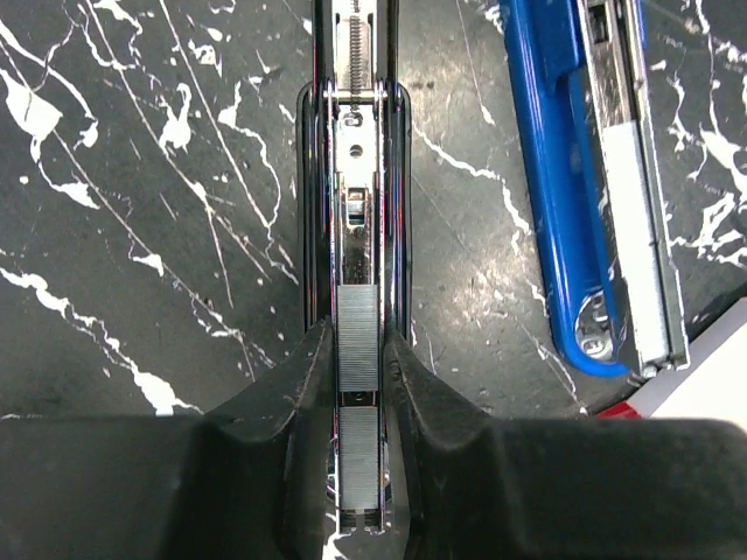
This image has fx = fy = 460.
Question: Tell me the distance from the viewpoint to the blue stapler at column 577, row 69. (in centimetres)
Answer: approx. 13.0 cm

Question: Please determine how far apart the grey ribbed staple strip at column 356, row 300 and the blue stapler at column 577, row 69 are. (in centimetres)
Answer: approx. 9.2 cm

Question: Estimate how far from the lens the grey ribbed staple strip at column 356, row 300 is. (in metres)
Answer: approx. 0.137 m

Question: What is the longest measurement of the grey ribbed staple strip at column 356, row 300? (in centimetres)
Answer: approx. 3.2 cm

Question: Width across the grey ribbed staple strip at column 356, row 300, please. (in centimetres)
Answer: approx. 1.2 cm

